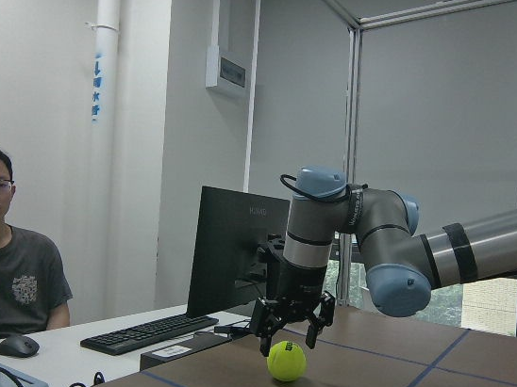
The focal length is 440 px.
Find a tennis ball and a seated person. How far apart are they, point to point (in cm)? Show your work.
Tennis ball: pixel (287, 361), depth ≈ 74.3 cm
Seated person: pixel (19, 274), depth ≈ 150.3 cm
Gap across the image ≈ 92.4 cm
Depth gap = 150.3 - 74.3 = 76.0 cm
Straight-line distance = √(gap across the image² + depth gap²) = √(92.4² + 76.0²) = 119.6 cm
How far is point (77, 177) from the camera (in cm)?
248.1
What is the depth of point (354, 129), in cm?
143.9
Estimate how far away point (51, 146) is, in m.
2.398
